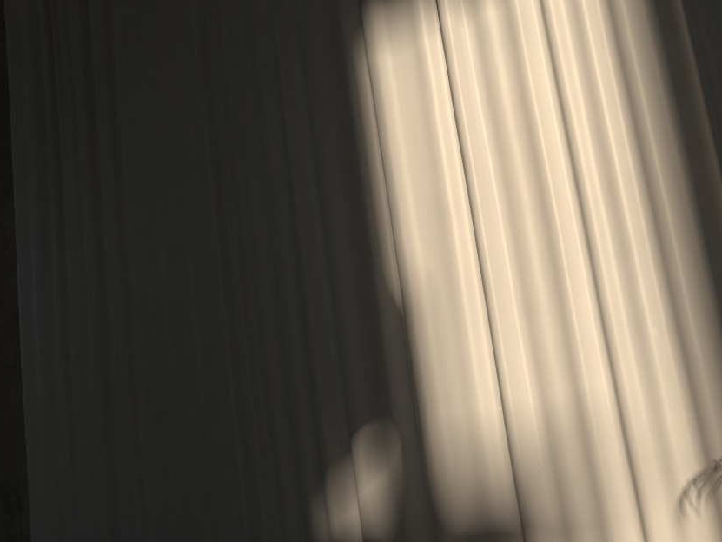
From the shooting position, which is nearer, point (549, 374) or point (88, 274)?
point (549, 374)

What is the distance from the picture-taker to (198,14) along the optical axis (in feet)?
21.1

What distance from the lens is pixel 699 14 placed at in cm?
425

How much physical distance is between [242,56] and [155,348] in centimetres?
240

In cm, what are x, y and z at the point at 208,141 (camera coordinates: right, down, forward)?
(-119, -100, 613)

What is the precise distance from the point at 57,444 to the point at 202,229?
248 cm

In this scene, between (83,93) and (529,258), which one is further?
(83,93)

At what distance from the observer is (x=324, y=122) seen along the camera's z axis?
18.2 ft

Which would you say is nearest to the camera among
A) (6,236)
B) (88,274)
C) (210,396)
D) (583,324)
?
(583,324)

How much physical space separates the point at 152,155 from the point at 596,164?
3.77 m

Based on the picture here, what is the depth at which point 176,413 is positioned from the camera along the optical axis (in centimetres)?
595

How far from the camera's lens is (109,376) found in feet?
21.3

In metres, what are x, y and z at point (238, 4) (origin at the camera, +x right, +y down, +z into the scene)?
(-0.96, -2.07, 6.26)

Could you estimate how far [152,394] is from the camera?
6166 mm

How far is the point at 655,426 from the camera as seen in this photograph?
3.96 m

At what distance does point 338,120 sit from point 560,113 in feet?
5.31

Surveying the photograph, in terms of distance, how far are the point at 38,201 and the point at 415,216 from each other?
4.12 meters

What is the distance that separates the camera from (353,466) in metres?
4.95

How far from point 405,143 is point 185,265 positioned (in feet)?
6.97

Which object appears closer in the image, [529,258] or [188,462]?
[529,258]

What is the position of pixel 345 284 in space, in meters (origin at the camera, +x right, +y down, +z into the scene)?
(-0.11, 0.09, 5.21)

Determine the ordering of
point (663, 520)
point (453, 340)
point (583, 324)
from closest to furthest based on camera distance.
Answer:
1. point (663, 520)
2. point (583, 324)
3. point (453, 340)

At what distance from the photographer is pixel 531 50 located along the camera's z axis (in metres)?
4.75
